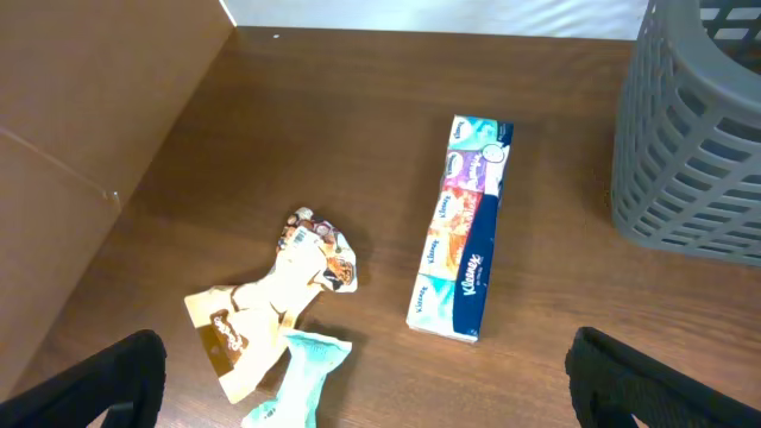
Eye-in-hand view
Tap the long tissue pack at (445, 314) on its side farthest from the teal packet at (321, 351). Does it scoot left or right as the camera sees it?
Left.
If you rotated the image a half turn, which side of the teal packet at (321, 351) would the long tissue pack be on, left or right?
Left.
